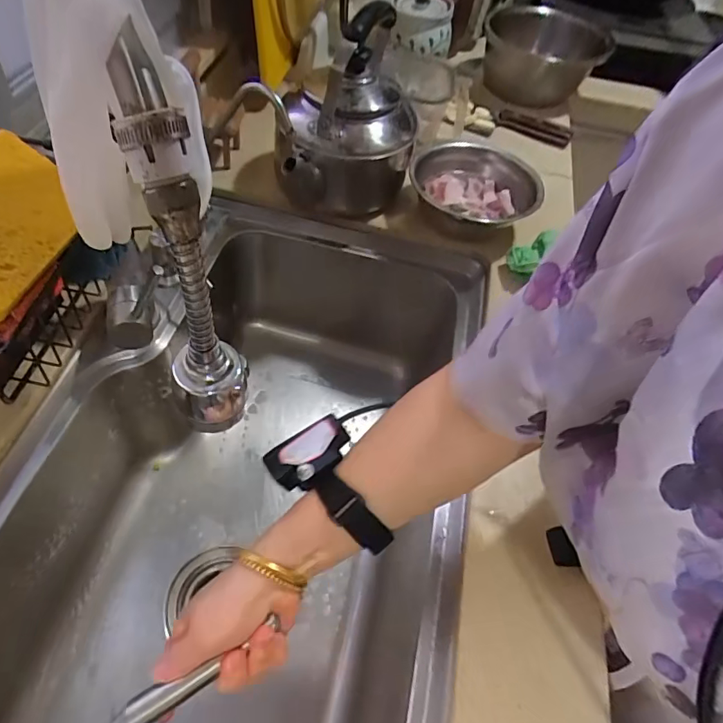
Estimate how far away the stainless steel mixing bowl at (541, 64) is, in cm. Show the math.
Endpoints: (484, 53), (612, 53)
True span ~ 22.0 cm
Span in pixels = 612 - 484 = 128 px
Focal length ~ 490 px
Distance = focal length * true span / span in pixels = 490 * 22.0 / 128 = 84.2 cm
